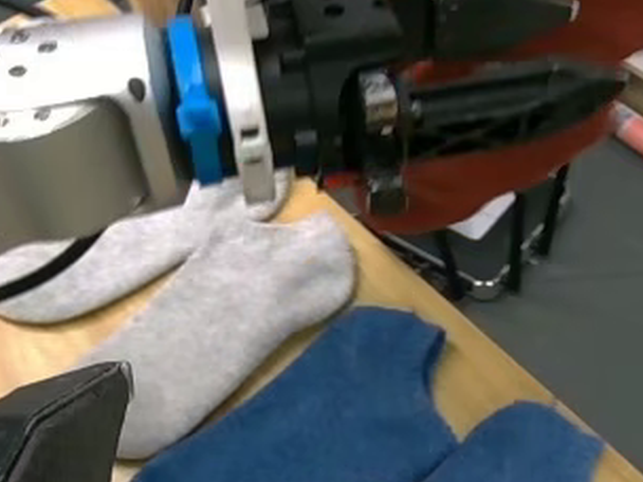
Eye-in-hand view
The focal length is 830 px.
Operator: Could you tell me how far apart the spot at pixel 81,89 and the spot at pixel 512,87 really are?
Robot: ~0.124 meters
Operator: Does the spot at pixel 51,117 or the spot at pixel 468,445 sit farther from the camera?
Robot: The spot at pixel 468,445
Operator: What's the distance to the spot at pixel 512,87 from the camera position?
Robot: ~0.248 meters
